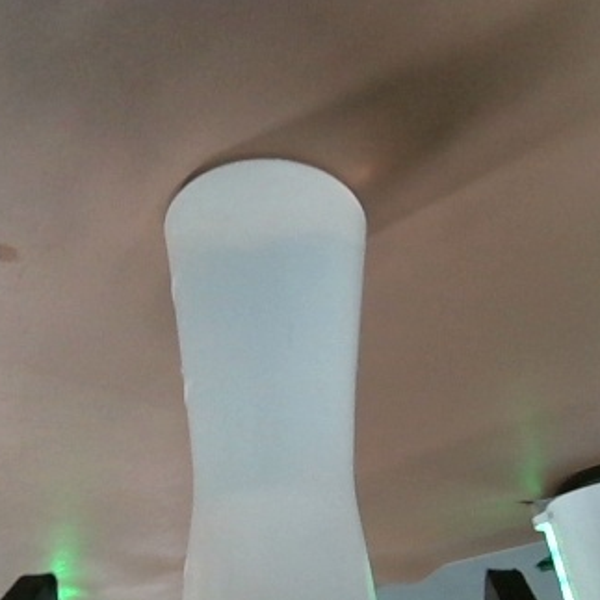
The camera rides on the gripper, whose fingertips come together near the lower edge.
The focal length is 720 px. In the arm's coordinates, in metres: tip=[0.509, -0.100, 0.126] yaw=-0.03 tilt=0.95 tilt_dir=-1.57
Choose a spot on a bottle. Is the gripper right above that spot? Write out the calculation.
Bottle: pixel (272, 446)
Going straight down, the gripper lands at: (266, 160)
Error right in the picture ≈ -0.001 m
Error up in the picture ≈ -0.015 m
Picture right, in the arm's axes = (cos(yaw), sin(yaw)) = (cos(-0.03), sin(-0.03)) = (1.000, -0.030)
Picture up, in the arm's axes = (-sin(yaw), cos(yaw)) = (0.030, 1.000)
Move = error right · picture right + error up · picture up = -0.001 · (1.000, -0.030) + (-0.015) · (0.030, 1.000) = (-0.001, -0.015) m
Goal = tip + move = (0.509, -0.100) + (-0.001, -0.015) = (0.508, -0.115) m
Distance to move = √((-0.001)² + (-0.015)²) = 0.015 m
Lined up (within 0.02 m)? 0.015 < 0.02, so yes
